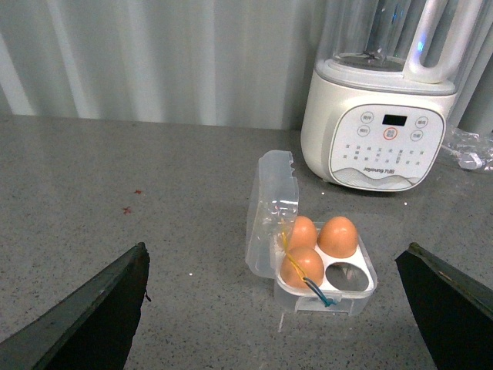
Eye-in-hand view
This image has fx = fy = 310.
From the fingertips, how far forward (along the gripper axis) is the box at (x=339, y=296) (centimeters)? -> 11.6 cm
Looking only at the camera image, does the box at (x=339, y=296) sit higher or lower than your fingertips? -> lower
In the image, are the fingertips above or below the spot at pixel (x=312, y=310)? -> above
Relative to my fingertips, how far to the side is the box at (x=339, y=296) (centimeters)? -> 7.6 cm to the right
